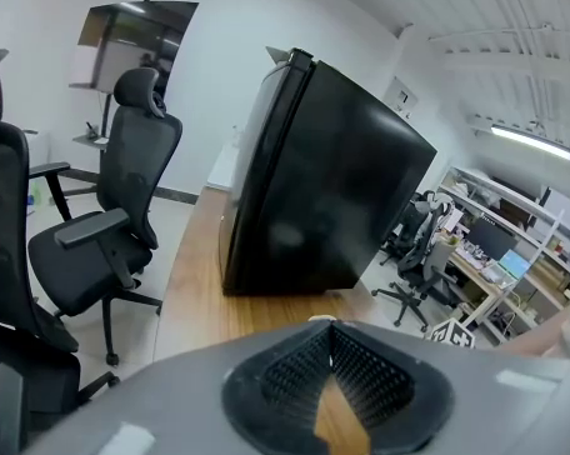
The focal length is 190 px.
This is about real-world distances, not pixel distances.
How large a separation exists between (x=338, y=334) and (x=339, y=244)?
1.126 ft

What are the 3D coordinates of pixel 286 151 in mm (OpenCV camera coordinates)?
(1, -117, 283)

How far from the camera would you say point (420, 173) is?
0.361 m

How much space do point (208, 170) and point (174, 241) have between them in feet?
2.677

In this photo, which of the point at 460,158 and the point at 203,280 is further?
the point at 460,158

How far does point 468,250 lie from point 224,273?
2.729 m

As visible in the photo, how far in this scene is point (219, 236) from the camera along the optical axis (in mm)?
593

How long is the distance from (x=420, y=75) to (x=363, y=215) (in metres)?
2.585

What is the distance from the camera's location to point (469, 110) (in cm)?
194.0

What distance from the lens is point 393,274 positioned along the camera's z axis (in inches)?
86.15

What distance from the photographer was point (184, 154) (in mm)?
1817

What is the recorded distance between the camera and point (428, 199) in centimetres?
134.7

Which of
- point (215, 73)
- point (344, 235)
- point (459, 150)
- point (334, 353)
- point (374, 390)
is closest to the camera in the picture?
point (374, 390)

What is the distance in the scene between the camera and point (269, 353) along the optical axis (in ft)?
0.239

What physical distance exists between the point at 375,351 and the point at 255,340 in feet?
0.186

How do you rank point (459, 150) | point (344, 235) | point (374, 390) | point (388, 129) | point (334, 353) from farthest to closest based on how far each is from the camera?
1. point (459, 150)
2. point (344, 235)
3. point (388, 129)
4. point (334, 353)
5. point (374, 390)

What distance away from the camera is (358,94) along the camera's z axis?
247mm

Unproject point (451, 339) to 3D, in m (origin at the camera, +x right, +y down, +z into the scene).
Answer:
(0.267, 0.190, 0.208)

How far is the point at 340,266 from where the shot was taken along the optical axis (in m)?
0.472

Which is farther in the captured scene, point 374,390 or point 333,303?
point 333,303

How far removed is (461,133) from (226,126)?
359.1 cm

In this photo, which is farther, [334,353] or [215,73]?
[215,73]

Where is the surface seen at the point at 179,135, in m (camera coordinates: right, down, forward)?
(-0.420, -0.351, 0.675)
